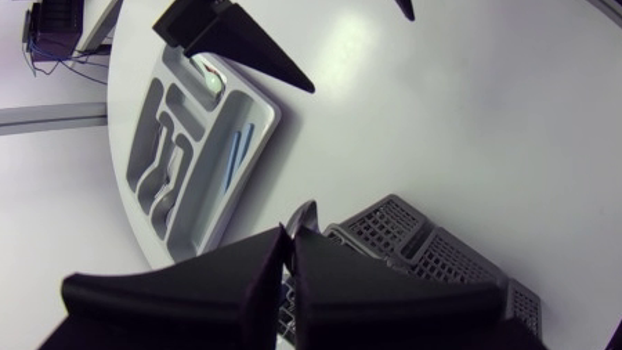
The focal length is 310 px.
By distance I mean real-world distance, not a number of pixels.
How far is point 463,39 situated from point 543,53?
0.08 m

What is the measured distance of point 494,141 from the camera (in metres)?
0.26

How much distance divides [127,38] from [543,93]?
82.4cm

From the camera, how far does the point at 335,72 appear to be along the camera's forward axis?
1.104 feet

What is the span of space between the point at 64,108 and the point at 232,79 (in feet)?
2.16

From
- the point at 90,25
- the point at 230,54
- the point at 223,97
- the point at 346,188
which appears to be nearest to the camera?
the point at 230,54

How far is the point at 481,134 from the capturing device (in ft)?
0.85

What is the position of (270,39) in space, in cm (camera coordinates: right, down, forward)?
(-2.4, -8.1, 17.5)

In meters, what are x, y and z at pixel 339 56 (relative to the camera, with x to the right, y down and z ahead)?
(0.033, -0.131, 0.329)

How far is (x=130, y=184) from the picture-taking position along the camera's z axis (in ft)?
1.92

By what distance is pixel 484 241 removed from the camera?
0.27 meters

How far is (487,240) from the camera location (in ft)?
0.89

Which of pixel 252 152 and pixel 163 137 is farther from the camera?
pixel 163 137

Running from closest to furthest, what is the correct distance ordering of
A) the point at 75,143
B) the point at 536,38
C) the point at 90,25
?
the point at 536,38
the point at 90,25
the point at 75,143

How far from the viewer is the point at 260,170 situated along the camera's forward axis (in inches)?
16.86

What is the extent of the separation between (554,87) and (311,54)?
0.27m

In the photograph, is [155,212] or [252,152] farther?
[155,212]

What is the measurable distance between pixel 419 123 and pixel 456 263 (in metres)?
0.14

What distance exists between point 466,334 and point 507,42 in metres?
0.28

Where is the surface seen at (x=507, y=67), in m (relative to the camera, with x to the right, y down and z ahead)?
(0.181, -0.094, 0.233)

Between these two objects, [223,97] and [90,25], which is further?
[90,25]

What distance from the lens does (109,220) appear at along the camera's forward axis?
78.7cm

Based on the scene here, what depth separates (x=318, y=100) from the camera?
14.00 inches
